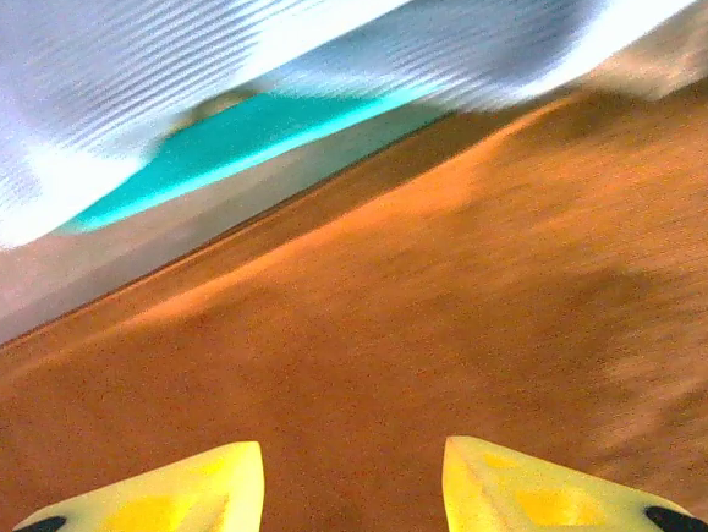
Query: Estimate the camera's range to point (53,449). Answer in cm.
Result: 29.0
Query: Determine the distance from point (53,285) to point (367,243). Answer in cm.
Result: 19.4
Query: I want to know how far point (53,285) is from the camera. Answer in cm.
Result: 27.3
Query: how far away is point (47,37) from point (149,283)
Answer in cm.
Result: 18.2
Query: Please estimate how far point (53,449) lies from point (459,433). Answer in cm.
Result: 25.4
Query: What is the distance between the camera and point (623,482) in cm?
Result: 18.2
Query: Looking at this photo, is point (367,243) or point (149,283) farther from where the picture was taken?
Result: point (149,283)
